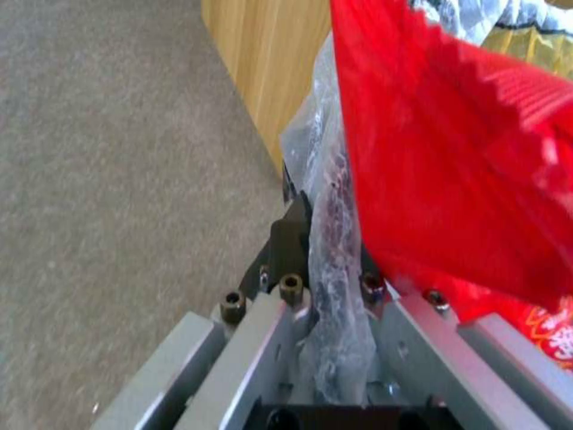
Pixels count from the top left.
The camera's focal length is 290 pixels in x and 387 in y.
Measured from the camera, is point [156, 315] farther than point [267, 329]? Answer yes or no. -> Yes
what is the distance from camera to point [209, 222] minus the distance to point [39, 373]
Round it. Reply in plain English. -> Along the optical axis, point [209, 222] is offset behind point [39, 373] by 13 cm.
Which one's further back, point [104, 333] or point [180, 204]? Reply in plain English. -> Of the two, point [104, 333] and point [180, 204], the farther is point [180, 204].
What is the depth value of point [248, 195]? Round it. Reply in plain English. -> Point [248, 195] has a depth from the camera of 47 cm.
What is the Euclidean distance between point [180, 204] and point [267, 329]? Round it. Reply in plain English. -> A straight line from point [180, 204] to point [267, 329] would be 38 cm long.
